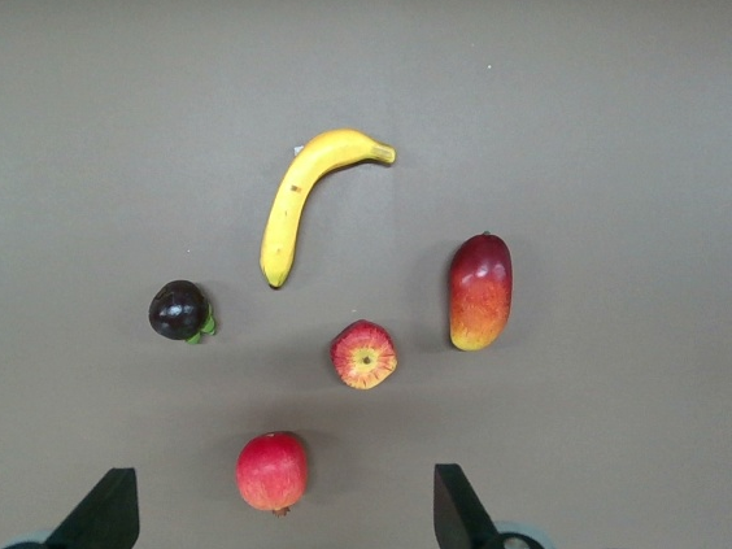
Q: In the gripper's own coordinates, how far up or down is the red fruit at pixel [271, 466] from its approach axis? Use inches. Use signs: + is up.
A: -5.9
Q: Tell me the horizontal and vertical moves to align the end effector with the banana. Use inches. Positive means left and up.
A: [-1.1, 6.7]
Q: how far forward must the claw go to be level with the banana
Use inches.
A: 14.0
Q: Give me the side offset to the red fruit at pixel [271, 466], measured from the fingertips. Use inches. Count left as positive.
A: 1.6
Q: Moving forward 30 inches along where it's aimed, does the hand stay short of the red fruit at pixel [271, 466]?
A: No
